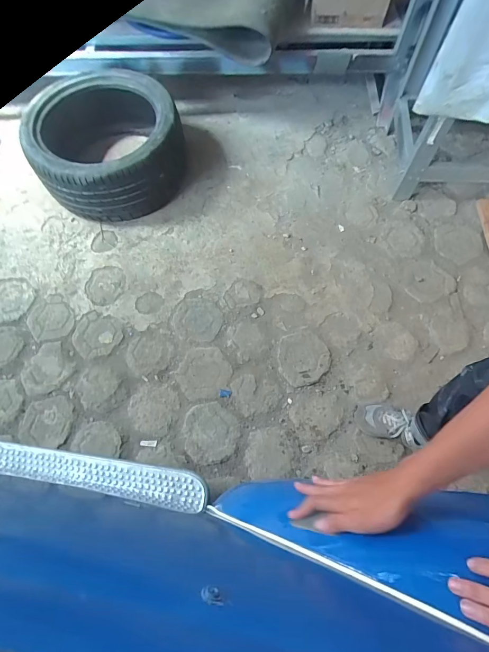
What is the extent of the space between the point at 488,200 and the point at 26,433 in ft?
6.182

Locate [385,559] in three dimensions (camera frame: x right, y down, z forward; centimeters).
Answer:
(18.8, 31.0, 45.4)

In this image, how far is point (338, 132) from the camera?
153.9 cm

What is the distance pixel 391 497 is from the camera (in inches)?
15.47

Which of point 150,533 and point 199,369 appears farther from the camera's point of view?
point 199,369

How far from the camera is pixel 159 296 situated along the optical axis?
1.295m

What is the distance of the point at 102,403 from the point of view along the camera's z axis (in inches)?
44.84

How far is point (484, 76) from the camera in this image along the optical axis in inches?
37.12

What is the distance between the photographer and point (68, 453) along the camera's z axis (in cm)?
89.8

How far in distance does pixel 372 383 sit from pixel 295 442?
1.106 ft

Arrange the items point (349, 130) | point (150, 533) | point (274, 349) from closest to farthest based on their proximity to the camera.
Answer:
point (150, 533), point (274, 349), point (349, 130)

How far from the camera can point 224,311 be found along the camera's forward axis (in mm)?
1285

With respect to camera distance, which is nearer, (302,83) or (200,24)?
(200,24)

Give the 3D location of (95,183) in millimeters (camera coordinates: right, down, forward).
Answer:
(-525, -500, 1202)

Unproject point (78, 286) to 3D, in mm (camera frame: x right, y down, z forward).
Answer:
(-631, -152, 1295)

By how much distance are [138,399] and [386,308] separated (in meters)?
0.951

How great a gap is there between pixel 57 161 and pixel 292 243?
0.903m

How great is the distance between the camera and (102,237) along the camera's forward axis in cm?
138.3

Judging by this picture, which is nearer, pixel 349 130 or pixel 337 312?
pixel 337 312

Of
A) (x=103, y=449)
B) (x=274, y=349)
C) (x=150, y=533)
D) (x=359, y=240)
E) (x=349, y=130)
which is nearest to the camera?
(x=150, y=533)

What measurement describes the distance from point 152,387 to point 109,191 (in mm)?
732

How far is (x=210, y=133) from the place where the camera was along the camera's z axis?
159.7 cm

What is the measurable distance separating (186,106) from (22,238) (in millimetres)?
938
